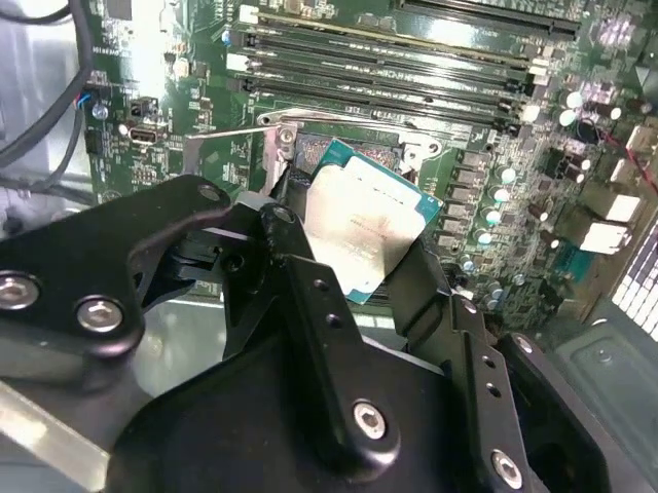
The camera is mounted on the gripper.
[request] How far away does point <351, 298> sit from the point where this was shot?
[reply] 0.161 m.
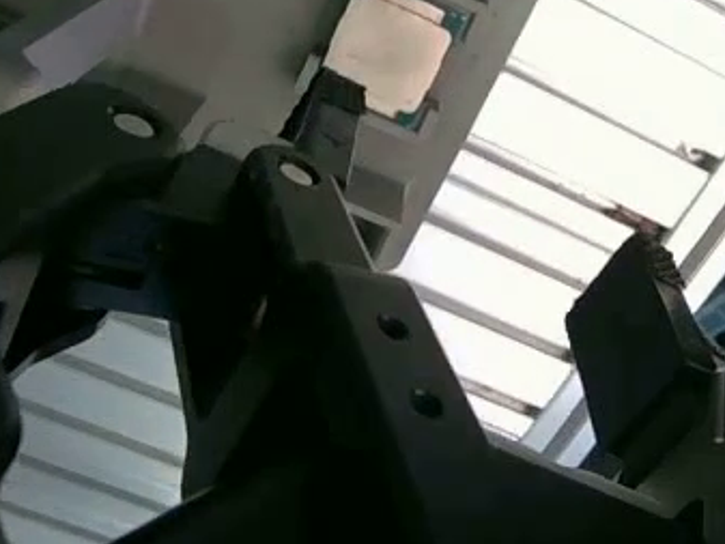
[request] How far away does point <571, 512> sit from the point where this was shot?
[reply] 0.086 m.
